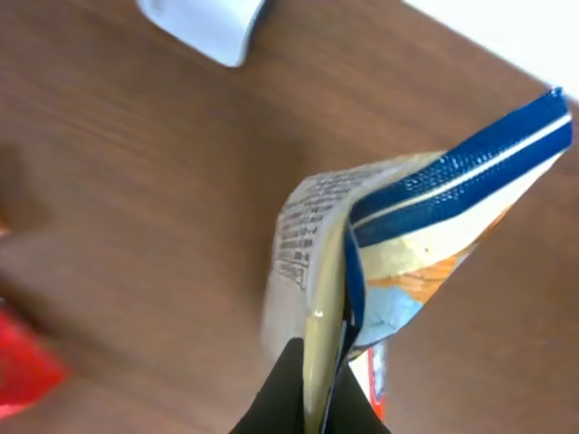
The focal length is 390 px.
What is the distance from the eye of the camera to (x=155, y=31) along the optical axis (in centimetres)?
32.1

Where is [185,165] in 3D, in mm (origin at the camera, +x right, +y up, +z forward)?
(-81, 40, 310)

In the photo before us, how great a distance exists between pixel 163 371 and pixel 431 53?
1.176 feet

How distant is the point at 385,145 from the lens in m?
0.343

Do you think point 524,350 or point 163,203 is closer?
point 163,203

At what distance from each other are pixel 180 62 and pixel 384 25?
0.619 feet

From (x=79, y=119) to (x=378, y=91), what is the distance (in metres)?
0.247

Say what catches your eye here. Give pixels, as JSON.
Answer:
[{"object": "snack bag", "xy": [422, 235]}]

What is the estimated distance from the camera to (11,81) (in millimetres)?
297

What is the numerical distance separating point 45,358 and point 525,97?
459mm

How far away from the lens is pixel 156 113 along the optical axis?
1.022 feet

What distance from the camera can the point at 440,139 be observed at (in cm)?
35.4

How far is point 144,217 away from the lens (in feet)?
0.982

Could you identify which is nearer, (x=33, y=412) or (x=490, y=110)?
(x=33, y=412)

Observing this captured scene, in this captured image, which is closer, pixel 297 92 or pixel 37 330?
pixel 37 330

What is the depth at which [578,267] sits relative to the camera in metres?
0.362

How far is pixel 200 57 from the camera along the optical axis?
32.4 cm

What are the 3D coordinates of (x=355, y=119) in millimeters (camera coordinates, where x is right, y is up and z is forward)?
(58, 85, 341)
